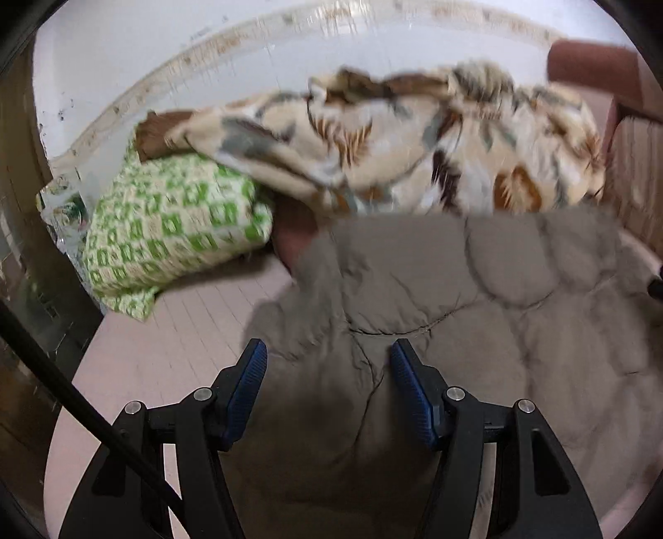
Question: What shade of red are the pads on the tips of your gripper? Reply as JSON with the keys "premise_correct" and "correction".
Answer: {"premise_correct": false, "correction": "The pads on the gripper tips are blue, not red."}

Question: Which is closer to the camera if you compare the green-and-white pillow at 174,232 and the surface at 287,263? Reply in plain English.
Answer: Weighing the green-and-white pillow at 174,232 against the surface at 287,263 for camera distance, the nearer is the green-and-white pillow at 174,232.

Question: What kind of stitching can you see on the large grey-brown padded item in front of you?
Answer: It has curved, quilted stitching that divides it into puffy sections.

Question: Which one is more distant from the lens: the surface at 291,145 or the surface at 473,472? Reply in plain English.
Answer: Out of the surface at 291,145 and the surface at 473,472, the one further from the camera is the surface at 291,145.

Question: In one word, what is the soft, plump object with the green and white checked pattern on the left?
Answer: Pillow

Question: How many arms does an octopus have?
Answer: Eight arms

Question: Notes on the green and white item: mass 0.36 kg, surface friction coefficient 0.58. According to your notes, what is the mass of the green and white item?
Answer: The notes give its mass as 0.36 kg.

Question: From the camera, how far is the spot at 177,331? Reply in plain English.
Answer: The z-distance from the camera to the spot at 177,331 is 0.382 meters.

